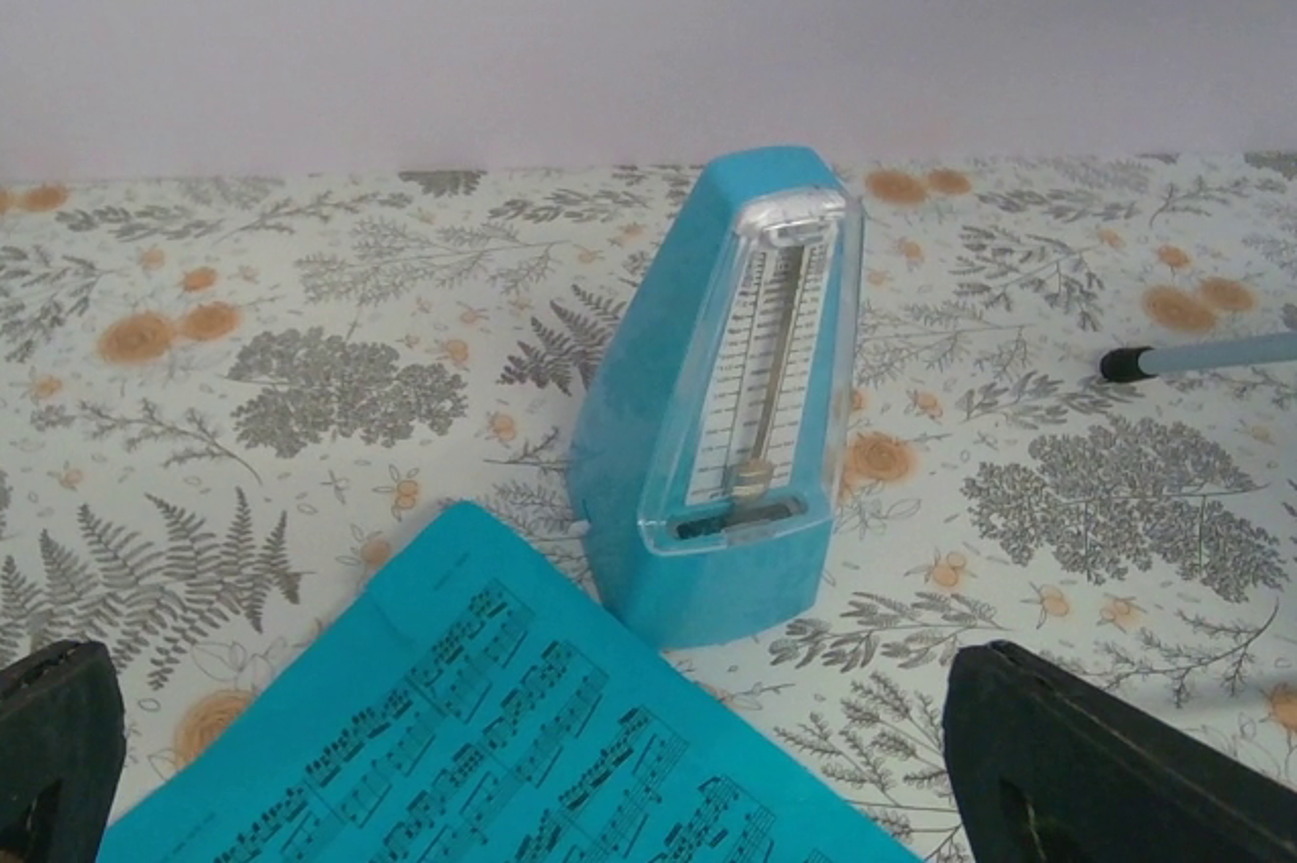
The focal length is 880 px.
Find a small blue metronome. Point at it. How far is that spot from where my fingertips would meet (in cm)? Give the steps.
Where the fingertips would meet: pixel (535, 690), depth ≈ 9.5 cm
Small blue metronome: pixel (709, 430), depth ≈ 31.0 cm
Ahead = object depth − fingertip depth = 31.0 − 9.5 = 21.5 cm
Right of the fingertips ≈ 6.5 cm
Down from the fingertips ≈ -1.4 cm
Straight-line distance = √(ahead² + right² + down²) = √(21.5² + 6.5² + (-1.4)²) = 22.5 cm
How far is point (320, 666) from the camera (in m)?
0.361
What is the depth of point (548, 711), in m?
0.351
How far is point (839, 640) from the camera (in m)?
0.377
